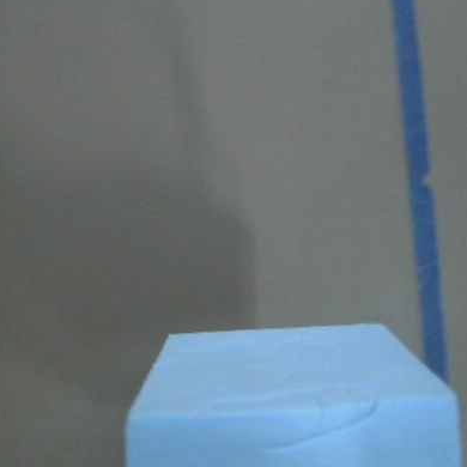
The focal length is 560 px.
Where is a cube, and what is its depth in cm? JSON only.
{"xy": [292, 401], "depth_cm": 11.1}
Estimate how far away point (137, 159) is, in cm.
20.8
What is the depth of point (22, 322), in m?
0.207
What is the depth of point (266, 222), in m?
0.216
